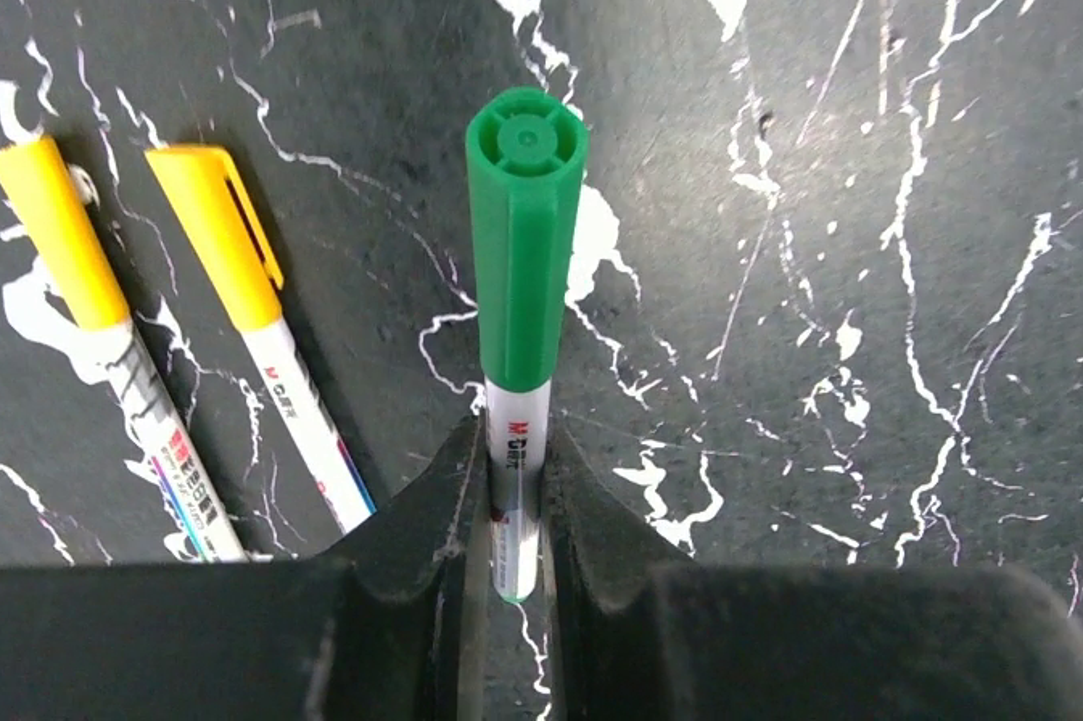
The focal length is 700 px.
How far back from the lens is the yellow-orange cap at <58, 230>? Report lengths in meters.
0.144m
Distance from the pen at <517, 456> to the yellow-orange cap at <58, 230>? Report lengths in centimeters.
10.9cm
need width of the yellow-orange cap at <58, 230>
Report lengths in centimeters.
1.2cm
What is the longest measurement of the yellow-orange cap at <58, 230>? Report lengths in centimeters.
4.1cm
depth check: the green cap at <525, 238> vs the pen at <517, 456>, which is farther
the pen
